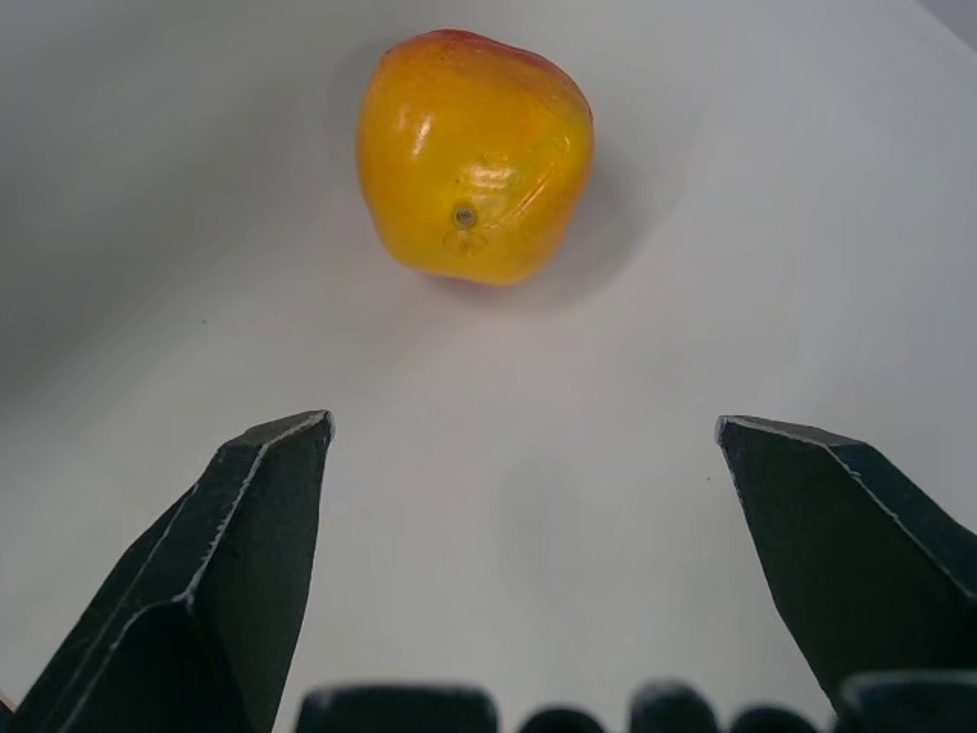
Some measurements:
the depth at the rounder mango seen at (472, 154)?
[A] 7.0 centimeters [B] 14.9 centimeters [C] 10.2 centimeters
[B]

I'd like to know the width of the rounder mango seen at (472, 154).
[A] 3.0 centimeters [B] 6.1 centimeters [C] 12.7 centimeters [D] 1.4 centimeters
[B]

